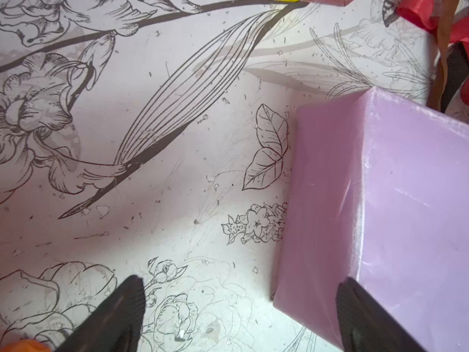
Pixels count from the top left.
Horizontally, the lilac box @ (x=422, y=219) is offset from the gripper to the right.
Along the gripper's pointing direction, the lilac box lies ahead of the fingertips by 4.5 centimetres.
